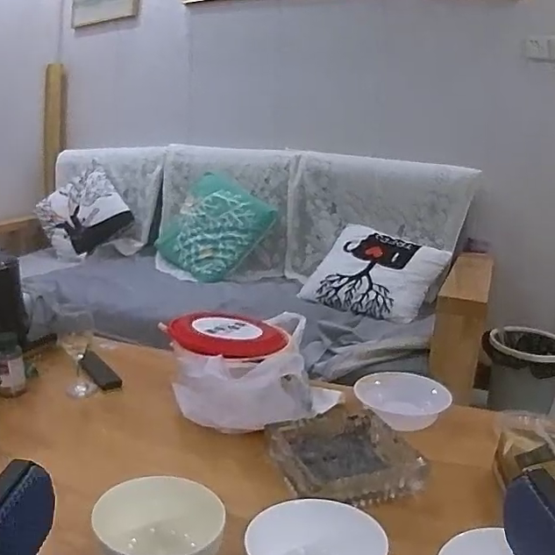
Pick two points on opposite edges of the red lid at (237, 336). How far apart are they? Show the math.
Real size ≈ 17.0 cm
Endpoints: (167, 327), (287, 343)
Apparent size = sqrt((287 - 167)^2 + (343 - 327)^2) = 121 px
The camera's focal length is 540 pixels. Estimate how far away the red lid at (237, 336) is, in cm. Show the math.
Distance from the camera = focal length * real size / apparent size = 540 * 17.0 / 121 = 75.9 cm
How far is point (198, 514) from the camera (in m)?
0.47
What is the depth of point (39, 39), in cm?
218.2
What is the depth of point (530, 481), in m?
0.10
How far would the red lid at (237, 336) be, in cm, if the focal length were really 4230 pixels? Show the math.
Distance from the camera = focal length * real size / apparent size = 4230 * 17.0 / 121 = 594.3 cm
